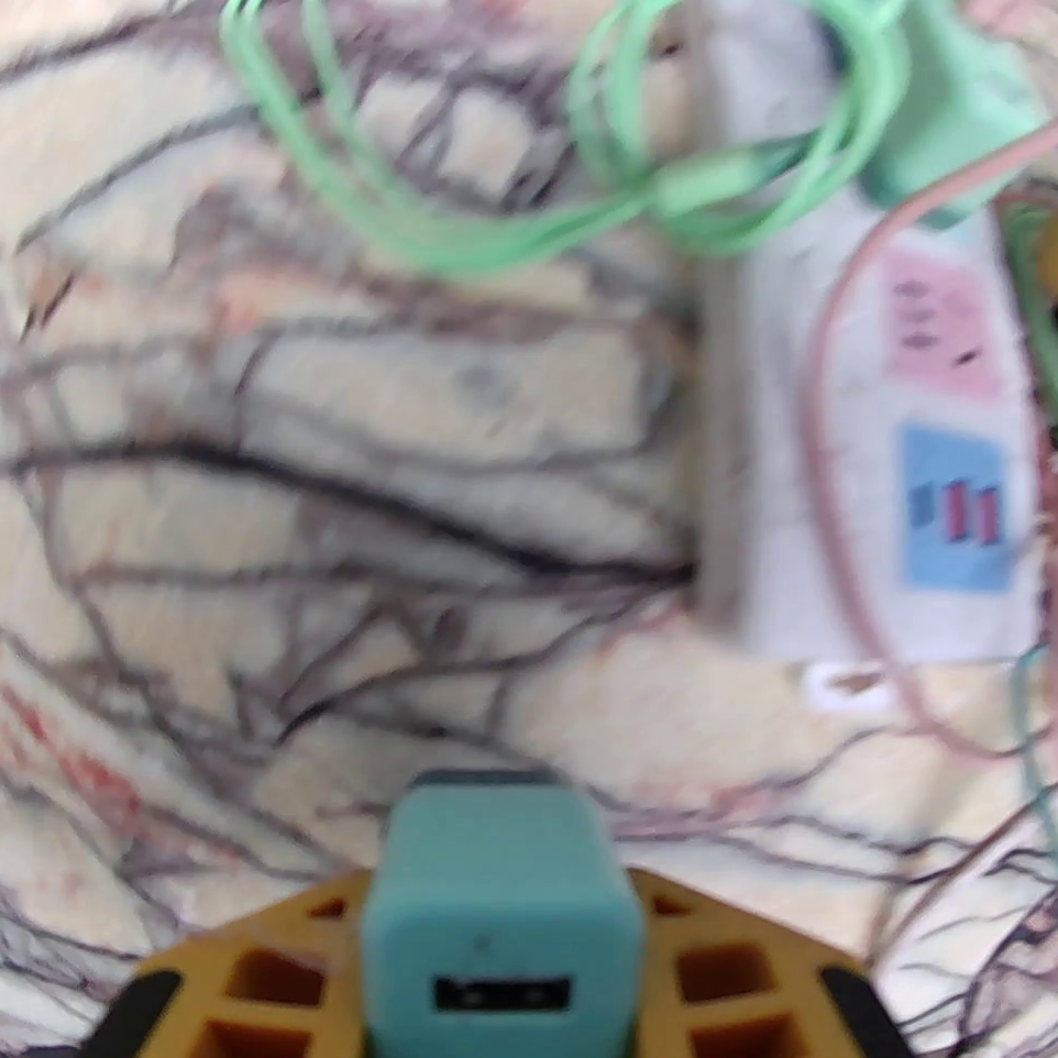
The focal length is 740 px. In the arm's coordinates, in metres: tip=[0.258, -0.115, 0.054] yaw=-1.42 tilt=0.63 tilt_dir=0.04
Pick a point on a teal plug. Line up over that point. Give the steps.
Teal plug: at (499, 921)
Where the gripper would land: (462, 882)
Gap right in the picture: about 0.000 m
Gap up in the picture: about 0.009 m (as if seen from straight overhead; perspective puts the point's pixel below the landing spot)
Picture right, in the arm's axes = (cos(yaw), sin(yaw)) = (cos(-1.42), sin(-1.42)) = (0.150, -0.989)
Picture up, in the arm's axes = (-sin(yaw), cos(yaw)) = (0.989, 0.150)
Move = gap right * picture right + gap up * picture up = 0.000 * (0.150, -0.989) + 0.009 * (0.989, 0.150) = (0.009, 0.001) m
Goal = tip + move = (0.258, -0.115) + (0.009, 0.001) = (0.267, -0.114) m
Length of the move = sqrt(0.009^2 + 0.001^2) = 0.009 m
Lined up to begin with (within 0.02 m)? 0.009 < 0.02, so yes
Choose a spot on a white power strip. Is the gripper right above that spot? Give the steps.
White power strip: at (929, 377)
Where the gripper would land: (462, 882)
Gap right in the picture: about 0.098 m
Gap up in the picture: about 0.085 m
Picture right, in the arm's axes = (cos(yaw), sin(yaw)) = (cos(-1.42), sin(-1.42)) = (0.150, -0.989)
Picture up, in the arm's axes = (-sin(yaw), cos(yaw)) = (0.989, 0.150)
Move = gap right * picture right + gap up * picture up = 0.098 * (0.150, -0.989) + 0.085 * (0.989, 0.150) = (0.099, -0.084) m
Goal = tip + move = (0.258, -0.115) + (0.099, -0.084) = (0.357, -0.199) m
Length of the move = sqrt(0.099^2 + (-0.084)^2) = 0.130 m
Lined up (within 0.02 m)? 0.130 >= 0.02, so no
